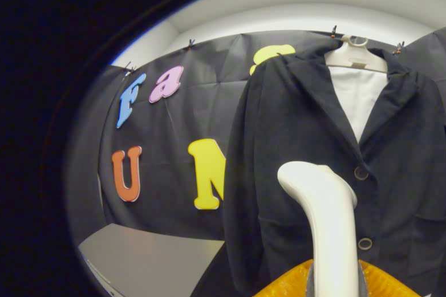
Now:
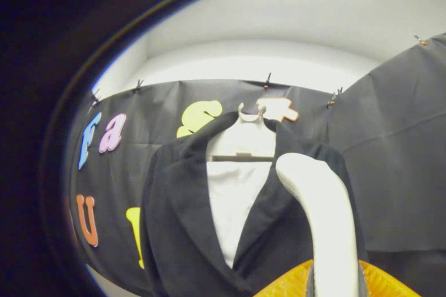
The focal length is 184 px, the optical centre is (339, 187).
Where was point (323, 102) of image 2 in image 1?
[389, 51]
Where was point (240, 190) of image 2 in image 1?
[362, 87]
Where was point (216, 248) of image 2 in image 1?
[348, 126]
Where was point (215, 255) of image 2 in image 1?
[348, 131]
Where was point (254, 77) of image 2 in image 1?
[319, 28]
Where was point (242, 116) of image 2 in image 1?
[349, 42]
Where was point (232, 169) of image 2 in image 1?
[354, 71]
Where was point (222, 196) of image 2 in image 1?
[346, 90]
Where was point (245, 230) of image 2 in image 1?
[374, 116]
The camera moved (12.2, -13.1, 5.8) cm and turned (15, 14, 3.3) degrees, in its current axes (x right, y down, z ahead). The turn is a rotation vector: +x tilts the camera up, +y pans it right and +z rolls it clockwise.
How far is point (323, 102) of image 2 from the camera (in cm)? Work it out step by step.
Match in image 1: (389, 51)
Lens distortion: too large to triangulate
Depth by eye ≈ 86.4 cm
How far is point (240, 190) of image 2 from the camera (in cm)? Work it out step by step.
Match in image 1: (362, 87)
Lens distortion: too large to triangulate
Depth by eye ≈ 27.4 cm
